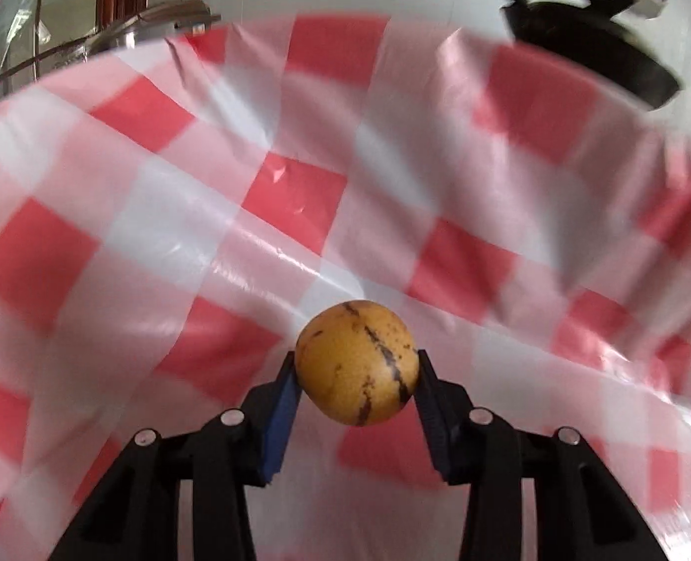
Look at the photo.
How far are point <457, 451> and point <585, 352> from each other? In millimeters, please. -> ~182 millimeters.
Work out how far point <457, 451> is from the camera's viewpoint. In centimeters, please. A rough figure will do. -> ~7 centimeters.
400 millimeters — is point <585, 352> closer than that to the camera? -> Yes.
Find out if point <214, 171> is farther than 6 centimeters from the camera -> Yes.
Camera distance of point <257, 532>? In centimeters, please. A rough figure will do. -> ~10 centimeters.
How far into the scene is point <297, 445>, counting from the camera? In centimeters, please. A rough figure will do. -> ~13 centimeters.
